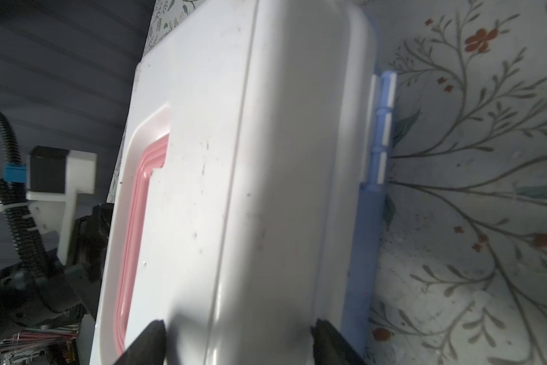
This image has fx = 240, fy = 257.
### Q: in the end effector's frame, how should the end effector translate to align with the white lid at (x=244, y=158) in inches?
Move the gripper 0.1 inches right and 2.6 inches up.

